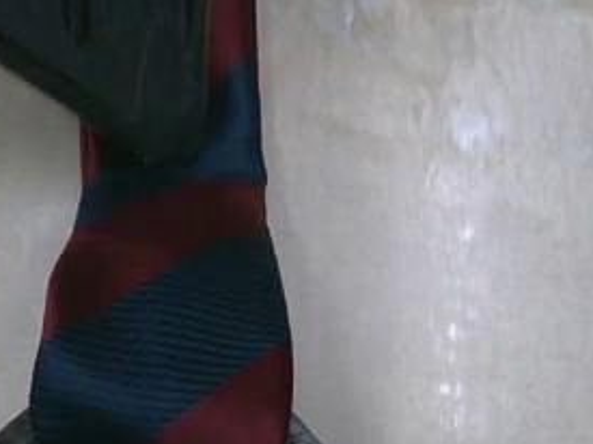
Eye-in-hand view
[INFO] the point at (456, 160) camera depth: 20 cm.
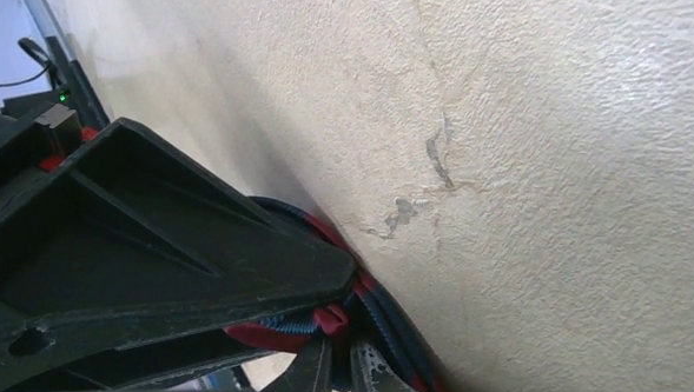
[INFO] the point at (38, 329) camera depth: 11 cm.
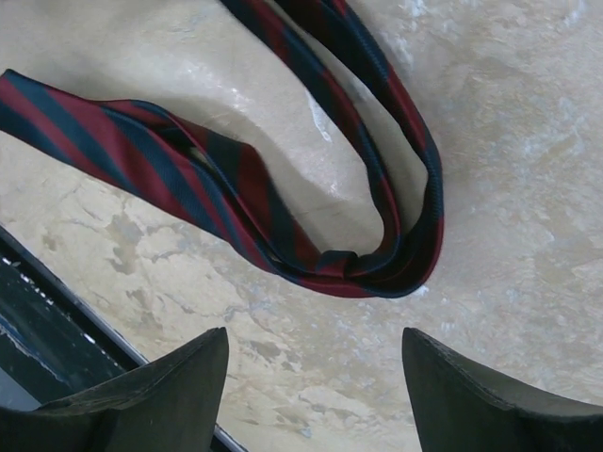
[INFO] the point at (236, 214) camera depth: 23 cm.
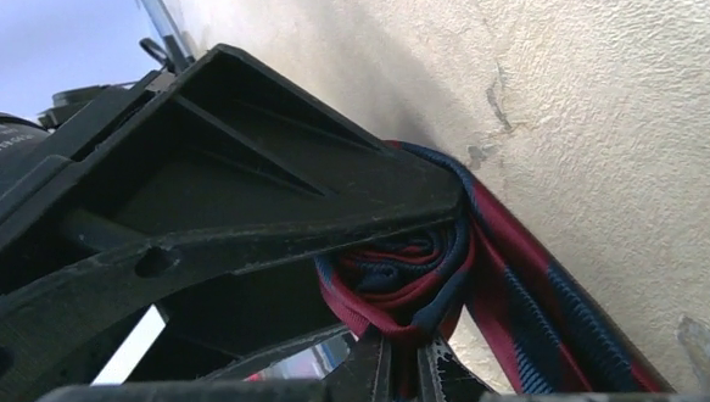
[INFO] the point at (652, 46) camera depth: 8 cm.
